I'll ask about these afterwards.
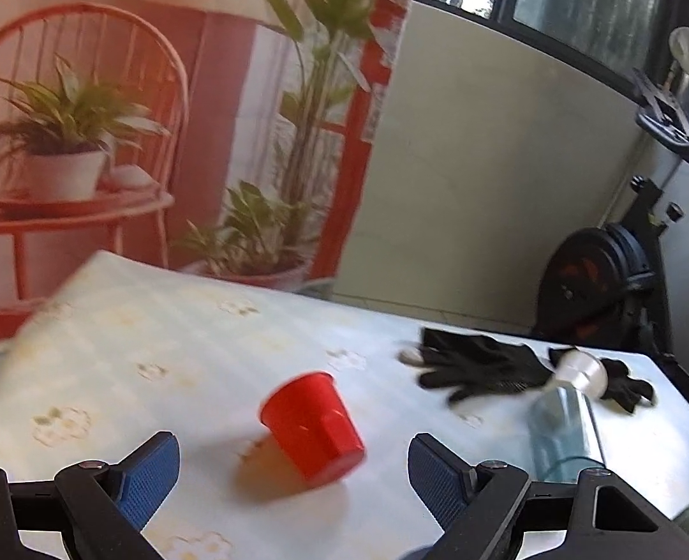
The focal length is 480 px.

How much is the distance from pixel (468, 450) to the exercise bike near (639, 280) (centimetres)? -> 105 centimetres
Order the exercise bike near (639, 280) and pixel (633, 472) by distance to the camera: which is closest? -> pixel (633, 472)
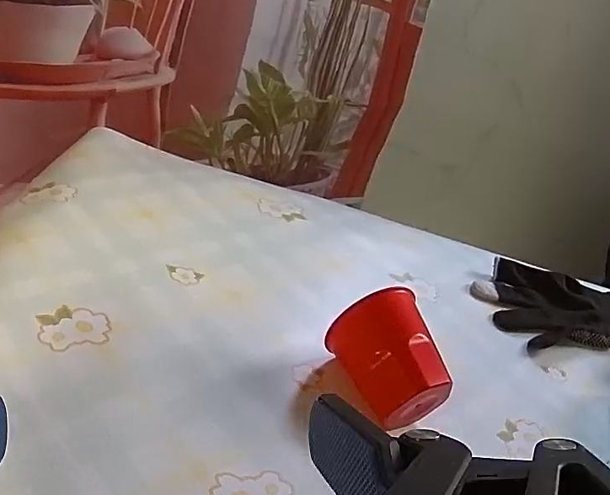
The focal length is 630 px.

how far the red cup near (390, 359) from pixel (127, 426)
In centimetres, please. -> 15 centimetres
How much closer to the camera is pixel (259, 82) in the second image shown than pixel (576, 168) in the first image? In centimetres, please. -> 51 centimetres
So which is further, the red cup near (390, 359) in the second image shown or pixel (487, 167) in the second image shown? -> pixel (487, 167) in the second image shown
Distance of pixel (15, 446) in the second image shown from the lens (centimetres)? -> 27 centimetres
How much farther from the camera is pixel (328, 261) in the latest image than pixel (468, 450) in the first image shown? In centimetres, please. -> 10 centimetres
